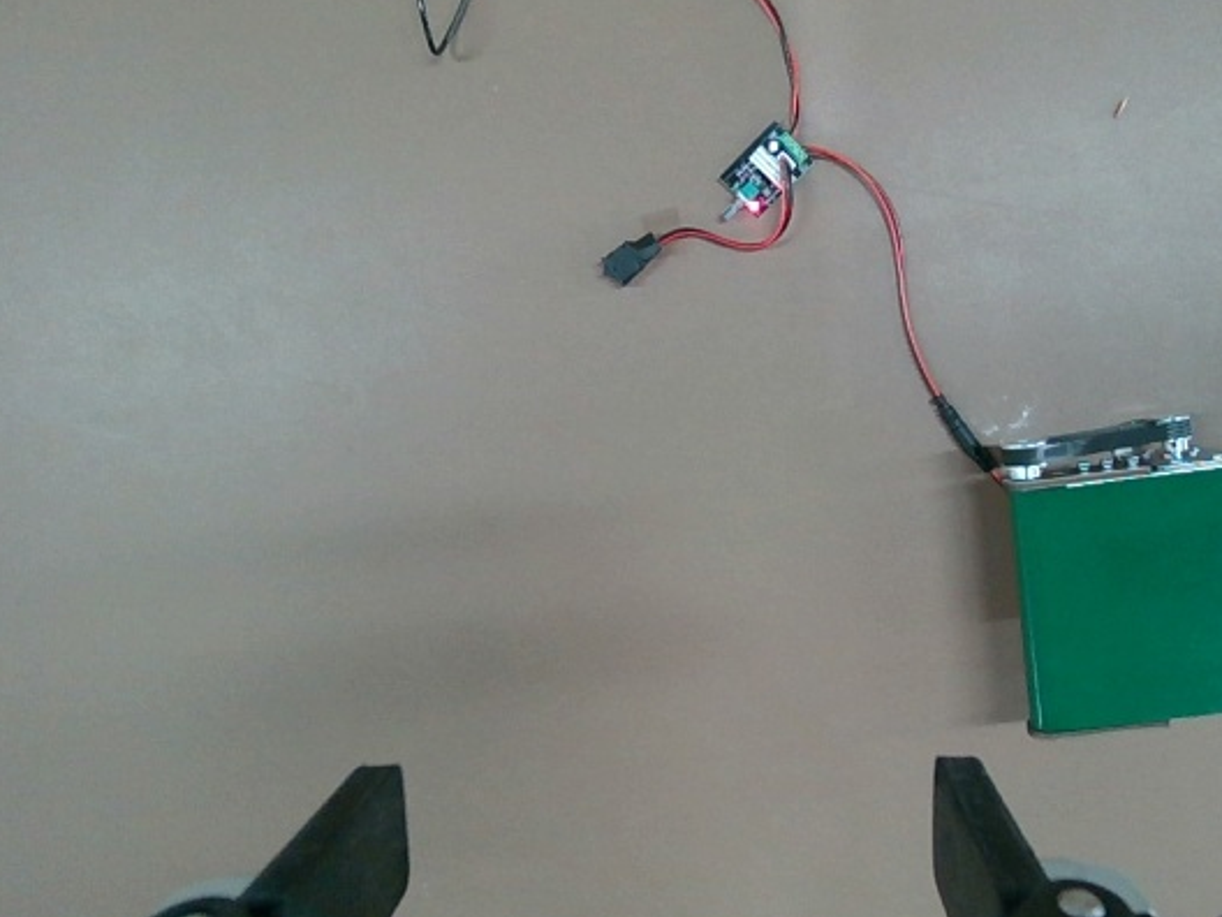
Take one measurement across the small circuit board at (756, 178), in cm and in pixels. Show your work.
Real size ~ 6.1 cm
Endpoints: (725, 211), (795, 140)
Size in pixels = sqrt((795 - 725)**2 + (211 - 140)**2) = 100 px
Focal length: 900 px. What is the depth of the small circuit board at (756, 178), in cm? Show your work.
Distance = focal length * real size / size in pixels = 900 * 6.1 / 100 = 54.9 cm
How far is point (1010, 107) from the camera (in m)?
0.560
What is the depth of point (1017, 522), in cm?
52.5
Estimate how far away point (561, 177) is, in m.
0.572
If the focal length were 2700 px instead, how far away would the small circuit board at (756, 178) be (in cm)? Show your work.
Distance = focal length * real size / size in pixels = 2700 * 6.1 / 100 = 164.7 cm
